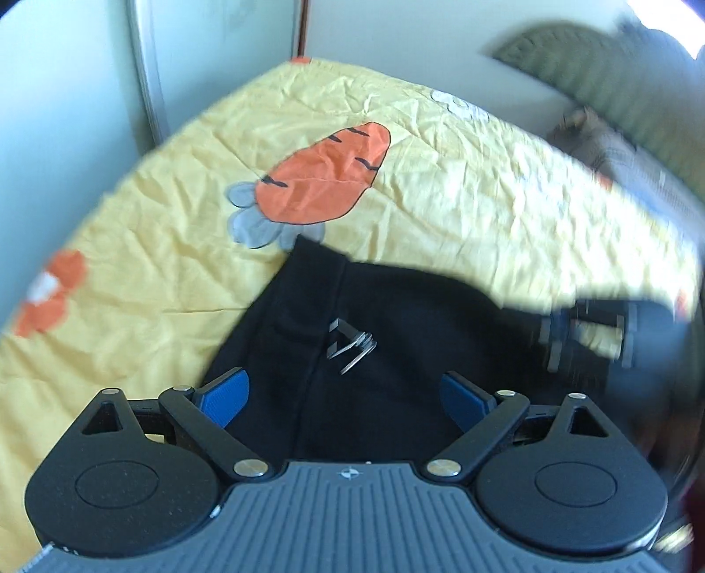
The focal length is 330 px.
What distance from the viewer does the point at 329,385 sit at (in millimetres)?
195

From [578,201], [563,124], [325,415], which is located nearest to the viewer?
[325,415]

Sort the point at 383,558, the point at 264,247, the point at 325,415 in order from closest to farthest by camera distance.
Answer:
the point at 383,558
the point at 325,415
the point at 264,247

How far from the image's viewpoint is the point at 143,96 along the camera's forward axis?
0.54m

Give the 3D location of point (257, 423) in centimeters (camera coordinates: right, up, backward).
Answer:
(-5.2, -7.4, -17.5)

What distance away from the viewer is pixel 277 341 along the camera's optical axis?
205mm

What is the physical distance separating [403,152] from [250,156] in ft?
0.55

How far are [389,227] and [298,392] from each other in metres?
0.16

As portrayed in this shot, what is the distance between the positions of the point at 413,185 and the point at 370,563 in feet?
1.05

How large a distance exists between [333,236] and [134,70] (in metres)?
0.68

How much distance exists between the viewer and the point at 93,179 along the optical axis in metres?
0.54

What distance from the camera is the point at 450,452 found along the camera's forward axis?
6.6cm

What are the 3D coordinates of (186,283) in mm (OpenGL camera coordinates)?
(-118, 9, -219)

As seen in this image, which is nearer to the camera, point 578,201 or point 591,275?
point 591,275

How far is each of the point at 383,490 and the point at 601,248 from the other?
44.0cm

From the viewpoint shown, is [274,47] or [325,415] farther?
[274,47]

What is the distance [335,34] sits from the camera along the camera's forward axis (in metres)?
1.01

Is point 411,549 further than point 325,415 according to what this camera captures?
No

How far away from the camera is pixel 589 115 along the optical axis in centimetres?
79.0

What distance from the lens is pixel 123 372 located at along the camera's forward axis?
176mm

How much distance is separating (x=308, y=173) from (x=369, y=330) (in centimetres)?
16.6

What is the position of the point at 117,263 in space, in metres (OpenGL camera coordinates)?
(-0.182, 0.025, -0.212)

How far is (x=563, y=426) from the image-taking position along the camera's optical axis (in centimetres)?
6.9
